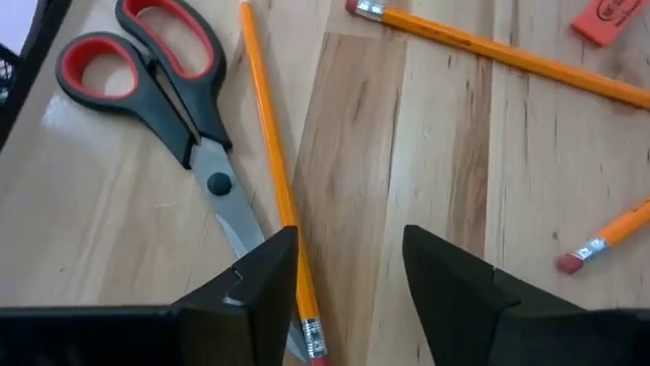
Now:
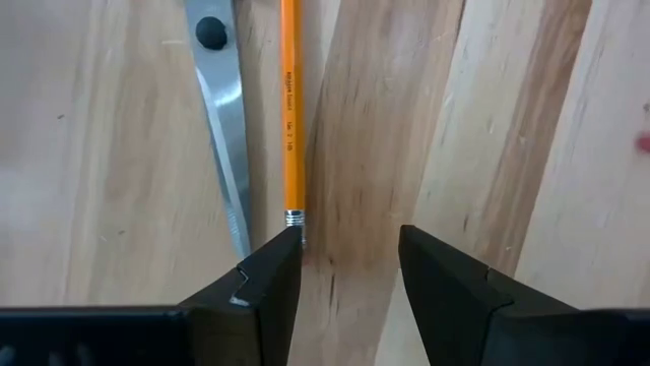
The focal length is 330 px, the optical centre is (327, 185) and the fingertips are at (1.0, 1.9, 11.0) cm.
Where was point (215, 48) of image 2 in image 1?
[223, 193]
